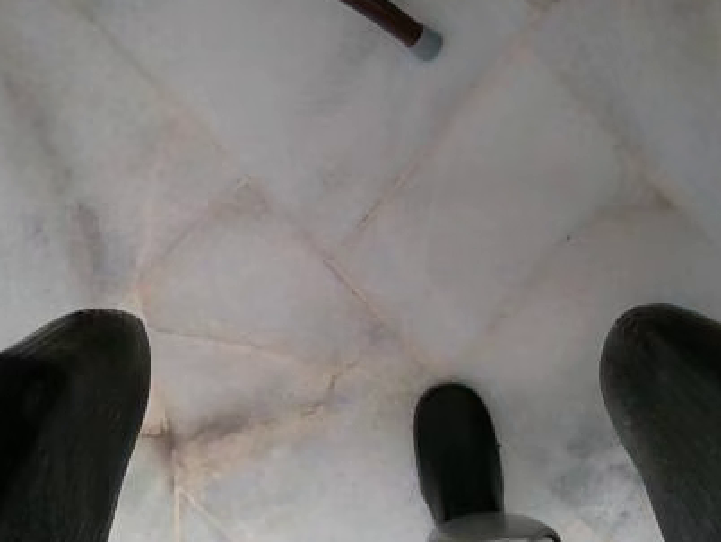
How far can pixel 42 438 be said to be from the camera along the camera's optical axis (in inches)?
2.57

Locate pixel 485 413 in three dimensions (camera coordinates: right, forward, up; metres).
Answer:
(0.109, 0.643, -0.125)

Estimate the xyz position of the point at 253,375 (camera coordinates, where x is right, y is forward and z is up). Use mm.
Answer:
(-97, 658, -95)

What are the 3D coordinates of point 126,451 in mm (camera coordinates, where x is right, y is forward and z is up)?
(-31, 95, -24)

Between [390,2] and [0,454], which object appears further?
[390,2]

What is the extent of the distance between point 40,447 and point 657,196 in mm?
661

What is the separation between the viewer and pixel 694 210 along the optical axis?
2.143ft

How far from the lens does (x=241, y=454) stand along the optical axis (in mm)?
654

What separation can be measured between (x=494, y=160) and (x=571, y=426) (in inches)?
9.59

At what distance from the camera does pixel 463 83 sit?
2.170 ft

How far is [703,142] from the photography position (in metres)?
0.66

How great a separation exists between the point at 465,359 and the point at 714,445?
582 millimetres

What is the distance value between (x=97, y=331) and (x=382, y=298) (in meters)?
0.57

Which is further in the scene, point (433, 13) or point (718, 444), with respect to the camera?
point (433, 13)

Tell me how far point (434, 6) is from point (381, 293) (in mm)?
262

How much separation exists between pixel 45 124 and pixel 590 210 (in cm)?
50.5

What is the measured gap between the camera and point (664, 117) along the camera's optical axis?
65.7 cm

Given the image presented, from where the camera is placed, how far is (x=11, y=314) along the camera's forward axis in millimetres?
667

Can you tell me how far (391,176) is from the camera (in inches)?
26.02

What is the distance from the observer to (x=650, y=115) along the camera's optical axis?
657 millimetres
